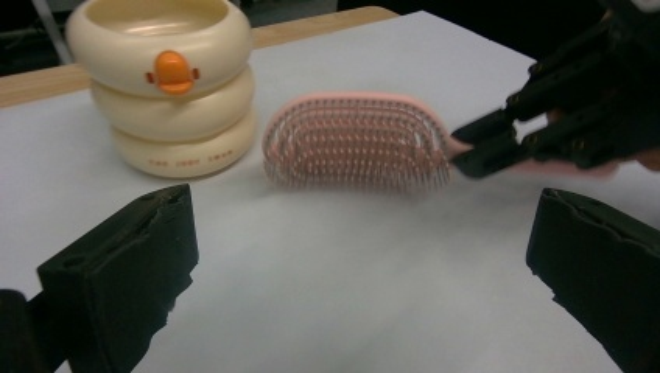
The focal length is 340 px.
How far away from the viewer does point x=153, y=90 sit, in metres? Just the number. 0.182
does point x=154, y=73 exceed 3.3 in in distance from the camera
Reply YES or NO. YES.
